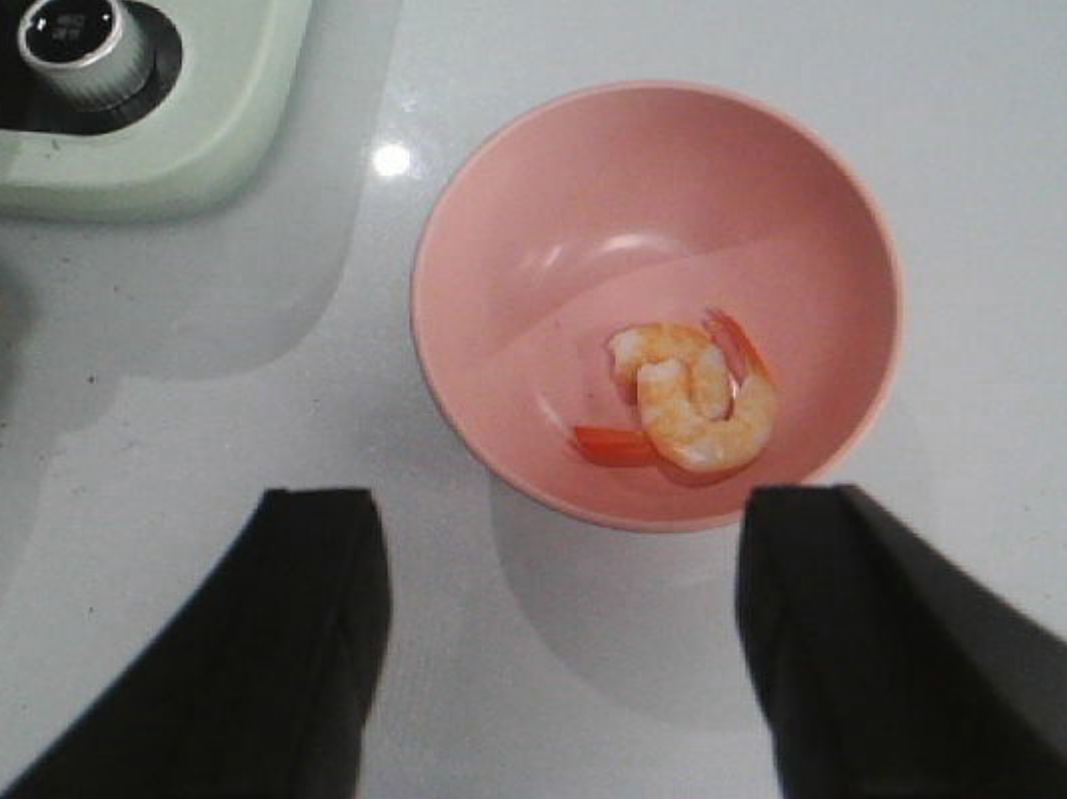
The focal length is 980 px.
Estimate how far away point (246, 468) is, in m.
0.32
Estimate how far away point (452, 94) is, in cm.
37.2
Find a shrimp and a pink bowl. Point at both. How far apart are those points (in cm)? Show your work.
Shrimp: pixel (698, 400), depth ≈ 29.9 cm
Pink bowl: pixel (506, 238), depth ≈ 30.7 cm
Offset across the image ≈ 7.7 cm
Depth offset = 30.7 - 29.9 = 0.8 cm
Total distance = √(offset across the image² + depth offset²) = √(7.7² + 0.8²) = 7.7 cm
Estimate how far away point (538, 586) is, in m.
0.30
